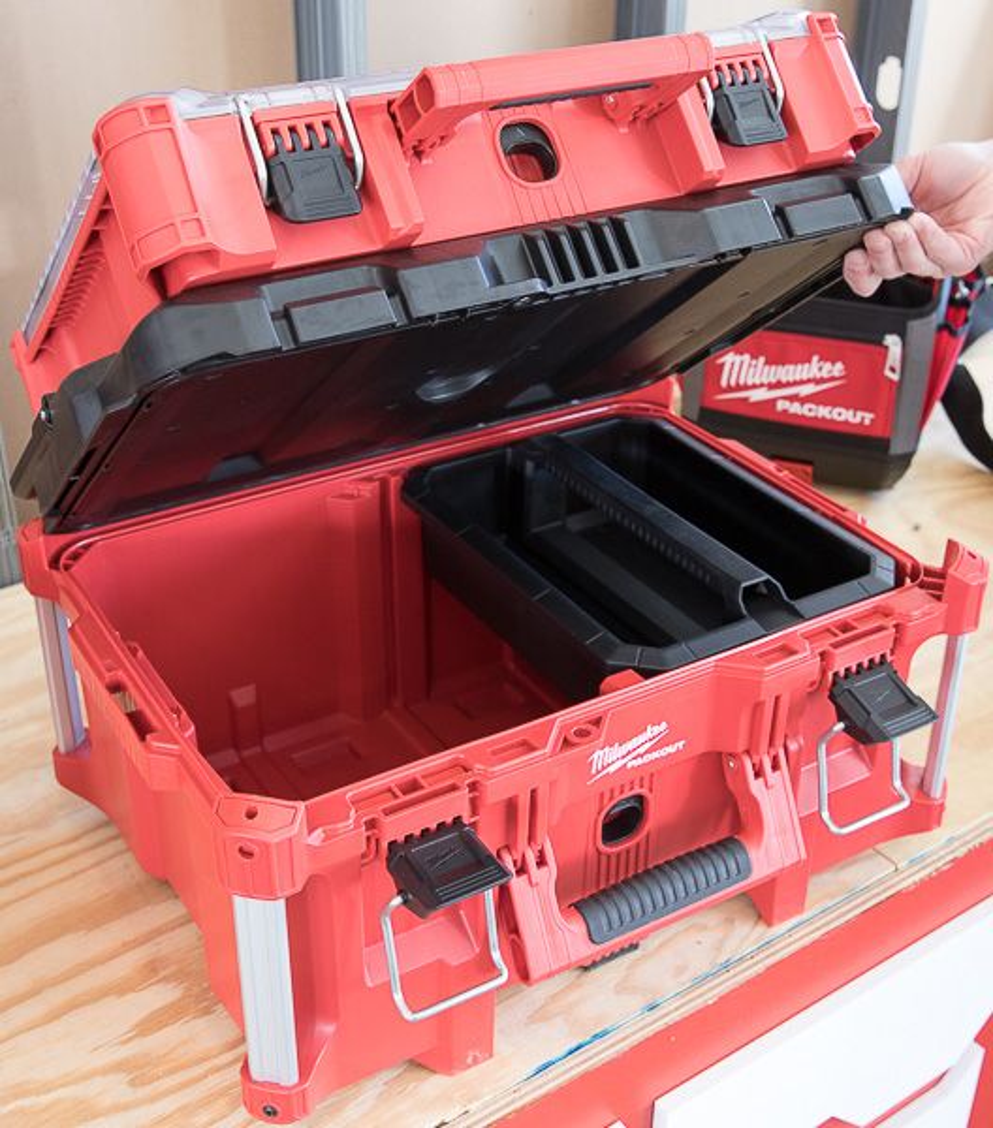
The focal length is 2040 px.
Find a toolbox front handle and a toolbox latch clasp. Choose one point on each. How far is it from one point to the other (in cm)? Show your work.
Toolbox front handle: pixel (551, 81), depth ≈ 118.8 cm
Toolbox latch clasp: pixel (437, 890), depth ≈ 113.7 cm
Offset in the image plane ≈ 46.8 cm
Depth offset = 118.8 - 113.7 = 5.1 cm
Distance = √(offset in the image plane² + depth offset²) = √(46.8² + 5.1²) = 47.1 cm
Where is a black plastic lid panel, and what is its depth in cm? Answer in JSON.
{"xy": [435, 341], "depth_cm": 130.8}
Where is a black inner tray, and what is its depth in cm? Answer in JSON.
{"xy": [630, 551], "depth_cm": 152.1}
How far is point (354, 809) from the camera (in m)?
1.143
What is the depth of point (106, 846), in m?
1.434
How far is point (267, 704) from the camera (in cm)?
154.3
